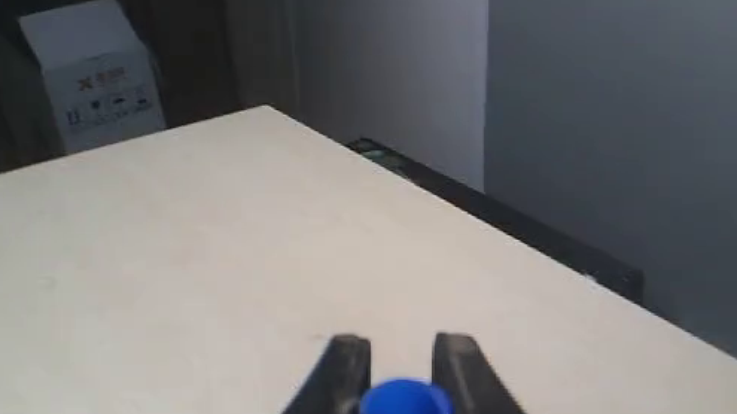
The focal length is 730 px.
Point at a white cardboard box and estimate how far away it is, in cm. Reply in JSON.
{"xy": [101, 102], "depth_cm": 146.4}
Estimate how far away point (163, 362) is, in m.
0.476
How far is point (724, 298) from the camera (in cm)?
82.0
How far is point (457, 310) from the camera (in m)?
0.523
